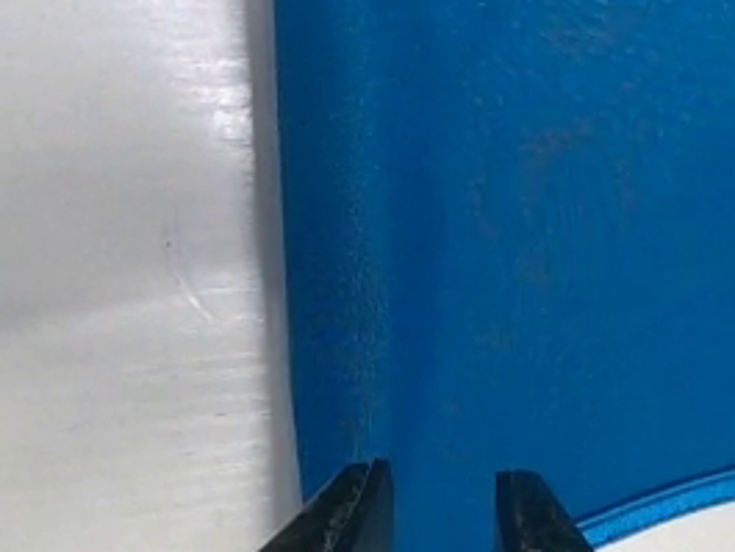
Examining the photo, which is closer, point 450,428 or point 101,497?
point 101,497

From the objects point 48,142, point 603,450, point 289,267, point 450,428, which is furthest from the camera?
point 603,450

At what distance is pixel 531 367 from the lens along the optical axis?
0.211 meters

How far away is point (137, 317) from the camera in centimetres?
17.8

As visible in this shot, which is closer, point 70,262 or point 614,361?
point 70,262

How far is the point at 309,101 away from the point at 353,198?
0.018 m

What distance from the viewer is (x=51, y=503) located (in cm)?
18.5

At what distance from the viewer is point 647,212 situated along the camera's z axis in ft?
0.676

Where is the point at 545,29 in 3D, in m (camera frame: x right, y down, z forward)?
(0.030, -0.041, 0.182)

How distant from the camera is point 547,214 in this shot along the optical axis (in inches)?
7.76

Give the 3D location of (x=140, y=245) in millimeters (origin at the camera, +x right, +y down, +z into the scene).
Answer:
(-35, -4, 173)

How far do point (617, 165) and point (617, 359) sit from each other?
4.3 centimetres

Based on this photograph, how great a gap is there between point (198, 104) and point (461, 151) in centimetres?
4.5

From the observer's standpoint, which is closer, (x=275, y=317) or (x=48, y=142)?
(x=48, y=142)

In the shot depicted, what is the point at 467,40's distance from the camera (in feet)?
0.581

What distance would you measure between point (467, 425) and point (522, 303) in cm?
2.7

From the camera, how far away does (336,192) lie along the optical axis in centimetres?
17.9

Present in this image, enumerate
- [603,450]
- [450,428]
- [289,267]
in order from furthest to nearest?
[603,450]
[450,428]
[289,267]

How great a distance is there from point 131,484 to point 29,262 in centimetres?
4.5

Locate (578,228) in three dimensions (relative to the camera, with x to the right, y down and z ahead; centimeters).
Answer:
(4.0, -0.9, 20.1)

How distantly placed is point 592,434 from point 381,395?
53 mm

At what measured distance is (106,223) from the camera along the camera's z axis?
0.169m

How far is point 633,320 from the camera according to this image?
0.709ft
